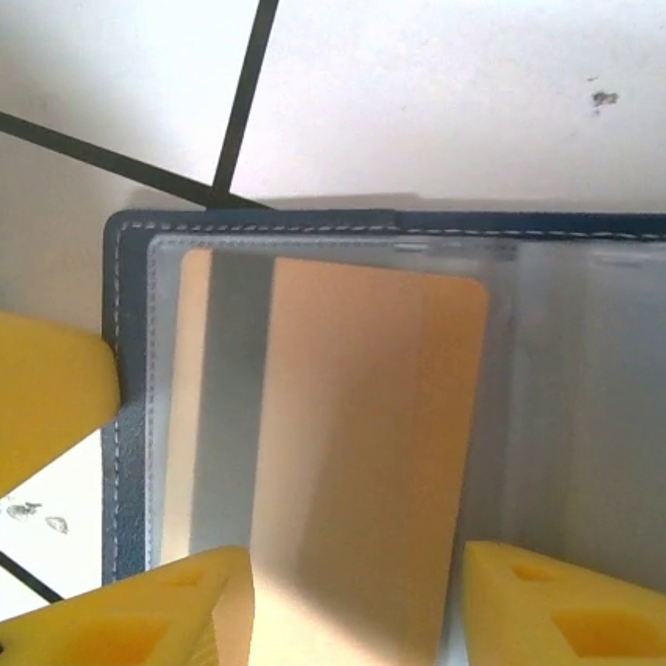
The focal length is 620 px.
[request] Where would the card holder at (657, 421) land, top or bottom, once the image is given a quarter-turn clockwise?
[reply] Bottom
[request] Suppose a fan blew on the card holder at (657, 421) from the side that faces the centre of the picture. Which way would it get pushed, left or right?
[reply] Right
